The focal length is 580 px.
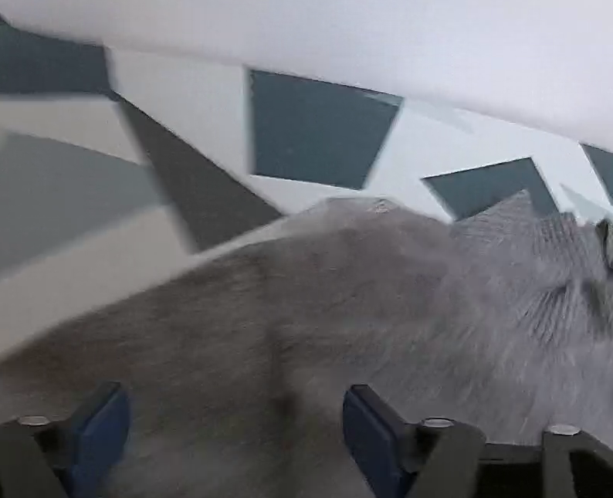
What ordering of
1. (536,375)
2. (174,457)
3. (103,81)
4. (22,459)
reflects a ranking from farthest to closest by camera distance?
(103,81) → (536,375) → (174,457) → (22,459)

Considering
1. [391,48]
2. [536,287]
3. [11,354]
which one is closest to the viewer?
[11,354]

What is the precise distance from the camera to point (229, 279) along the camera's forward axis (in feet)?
0.752

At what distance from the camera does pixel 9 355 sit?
193mm

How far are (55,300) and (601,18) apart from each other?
0.402m

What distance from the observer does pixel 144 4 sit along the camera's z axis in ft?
1.138

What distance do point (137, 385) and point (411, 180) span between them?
7.90 inches

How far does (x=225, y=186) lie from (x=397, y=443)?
0.664ft

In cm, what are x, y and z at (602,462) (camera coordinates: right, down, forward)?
(5.2, 3.6, 8.5)

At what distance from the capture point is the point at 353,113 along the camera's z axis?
0.359 m

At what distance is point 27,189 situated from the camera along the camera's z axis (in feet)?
0.836

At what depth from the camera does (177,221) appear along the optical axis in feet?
0.856

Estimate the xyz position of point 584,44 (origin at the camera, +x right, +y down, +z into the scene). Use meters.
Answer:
(0.213, -0.152, 0.376)

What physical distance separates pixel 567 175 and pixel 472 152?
82mm

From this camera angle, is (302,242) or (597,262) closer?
(302,242)

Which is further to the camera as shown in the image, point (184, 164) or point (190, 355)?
point (184, 164)

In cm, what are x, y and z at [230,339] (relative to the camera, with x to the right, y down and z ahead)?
(-2.8, 3.4, 21.1)

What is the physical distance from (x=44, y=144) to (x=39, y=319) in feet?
0.375

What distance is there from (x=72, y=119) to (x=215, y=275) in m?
0.141

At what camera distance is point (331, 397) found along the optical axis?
198mm

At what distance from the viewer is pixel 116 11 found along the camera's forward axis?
348 millimetres

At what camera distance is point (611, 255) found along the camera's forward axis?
30.8 cm

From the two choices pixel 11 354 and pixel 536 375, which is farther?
pixel 536 375
